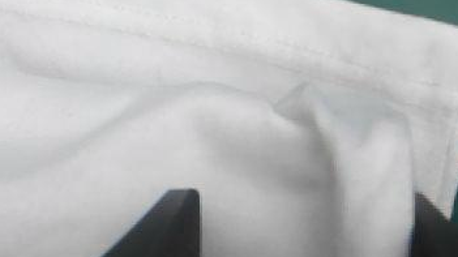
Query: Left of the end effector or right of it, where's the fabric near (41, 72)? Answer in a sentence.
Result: Aligning the TCP with the fabric near (41, 72) requires a shift to the left.
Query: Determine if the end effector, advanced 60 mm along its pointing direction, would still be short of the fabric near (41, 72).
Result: no
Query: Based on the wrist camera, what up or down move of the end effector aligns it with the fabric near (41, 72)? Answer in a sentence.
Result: Viewed through the wrist-mounted camera, the fabric near (41, 72) is displaced vertically from the gripper's boresight by 15 mm up.
